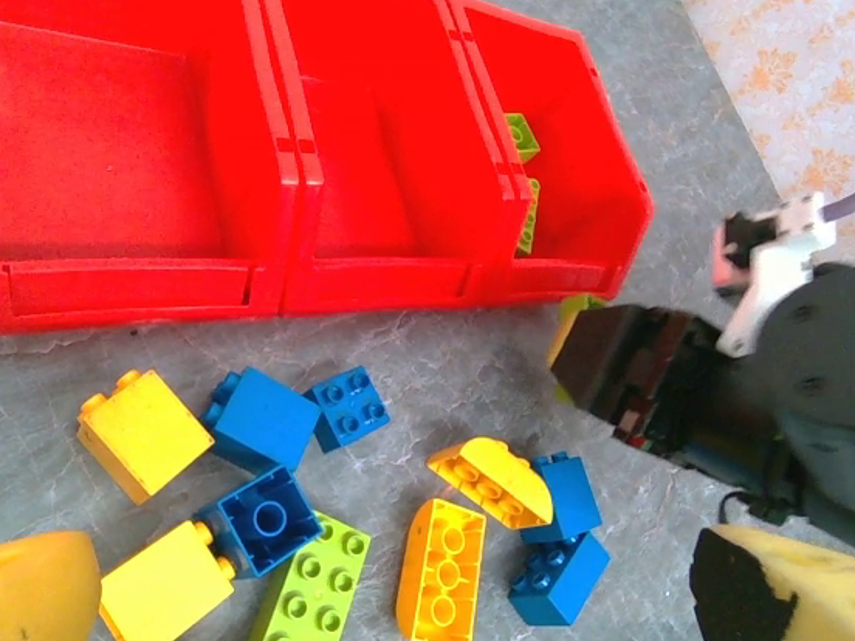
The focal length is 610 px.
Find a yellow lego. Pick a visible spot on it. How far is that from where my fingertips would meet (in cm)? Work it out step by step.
Where the fingertips would meet: pixel (390, 559), depth ≈ 9.4 cm
Yellow lego: pixel (140, 432), depth ≈ 23.0 cm
Forward = object depth - fingertip depth = 23.0 - 9.4 = 13.6 cm
Right of the fingertips ≈ -9.3 cm
Down from the fingertips ≈ 0.3 cm
Straight-line distance = sqrt(forward^2 + right^2 + down^2) = sqrt(13.6^2 + (-9.3)^2 + 0.3^2) = 16.5 cm
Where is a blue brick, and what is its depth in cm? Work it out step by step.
Position in the image: (264, 519)
Edge pixels: (216, 551), (304, 500)
Span in the image = sqrt((304 - 216)^2 + (551 - 500)^2) = 102 px
True span ≈ 3.9 cm
Depth = focal length * true span / span in the image = 610 * 3.9 / 102 = 23.3 cm
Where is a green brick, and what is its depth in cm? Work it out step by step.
Position in the image: (299, 626)
Edge pixels: (270, 583), (347, 611)
Span in the image = sqrt((347 - 270)^2 + (611 - 583)^2) = 82 px
True span ≈ 3.5 cm
Depth = focal length * true span / span in the image = 610 * 3.5 / 82 = 26.0 cm
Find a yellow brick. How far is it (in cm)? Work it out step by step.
Position in the image: (494, 479)
Edge pixels: (455, 446), (550, 521)
Span in the image = sqrt((550 - 455)^2 + (521 - 446)^2) = 121 px
True span ≈ 6.4 cm
Depth = focal length * true span / span in the image = 610 * 6.4 / 121 = 32.3 cm
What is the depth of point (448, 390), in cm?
35.0
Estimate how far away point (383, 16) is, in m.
0.348
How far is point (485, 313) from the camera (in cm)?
38.7
